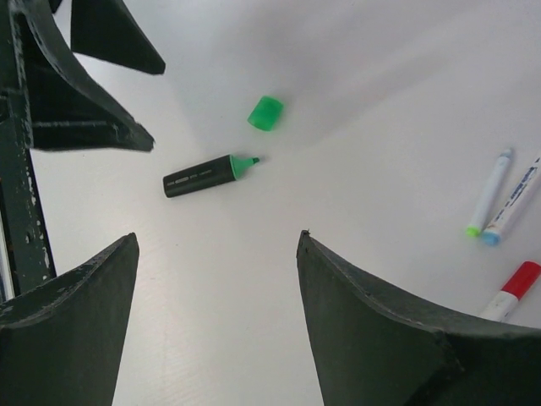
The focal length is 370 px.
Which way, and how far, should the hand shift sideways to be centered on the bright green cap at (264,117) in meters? right 0.045 m
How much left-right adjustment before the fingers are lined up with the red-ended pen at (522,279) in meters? right 0.224 m
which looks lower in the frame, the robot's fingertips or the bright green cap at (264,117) the robot's fingertips
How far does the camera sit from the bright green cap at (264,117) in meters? 0.361 m
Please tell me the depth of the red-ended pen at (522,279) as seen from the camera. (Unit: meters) 0.265 m
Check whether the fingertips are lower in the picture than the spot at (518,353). no
